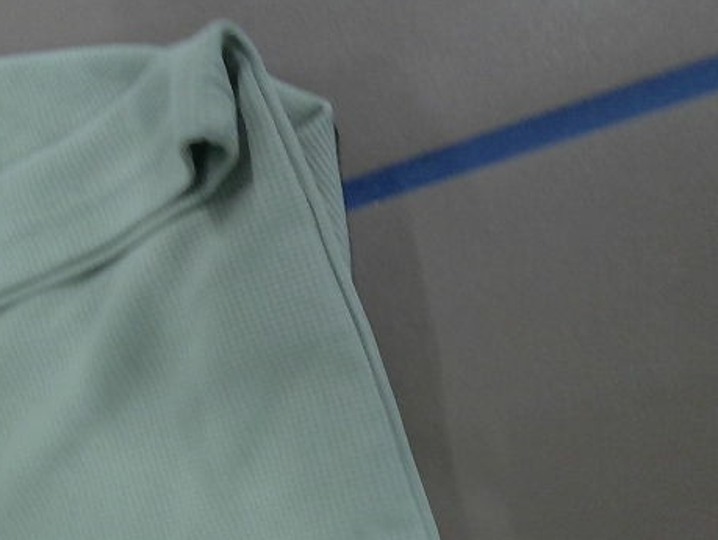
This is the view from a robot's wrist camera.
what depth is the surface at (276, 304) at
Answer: That's 22.6 centimetres.
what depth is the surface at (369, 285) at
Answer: That's 22.2 centimetres.
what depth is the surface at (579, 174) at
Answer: That's 20.9 centimetres.
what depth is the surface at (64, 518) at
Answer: That's 24.3 centimetres.
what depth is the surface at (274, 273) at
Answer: That's 22.6 centimetres.
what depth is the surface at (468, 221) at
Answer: That's 21.7 centimetres.
